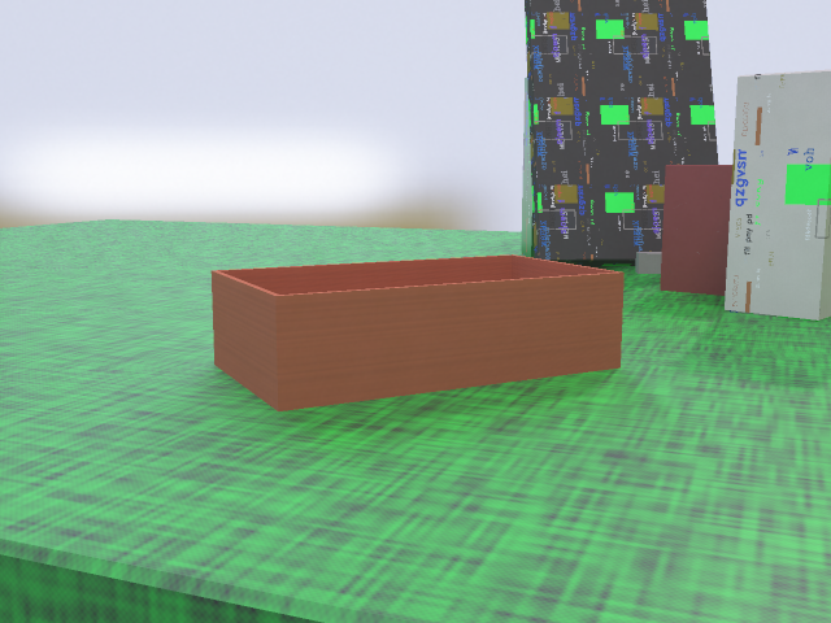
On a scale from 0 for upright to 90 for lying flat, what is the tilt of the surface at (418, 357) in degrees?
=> 0 deg.
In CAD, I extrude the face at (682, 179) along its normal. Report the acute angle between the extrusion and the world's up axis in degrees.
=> 90 deg.
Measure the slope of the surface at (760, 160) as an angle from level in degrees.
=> 90 deg.
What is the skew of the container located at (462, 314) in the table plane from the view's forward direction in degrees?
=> 63 deg.
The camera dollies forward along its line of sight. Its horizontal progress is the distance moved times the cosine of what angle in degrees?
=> 9 deg.
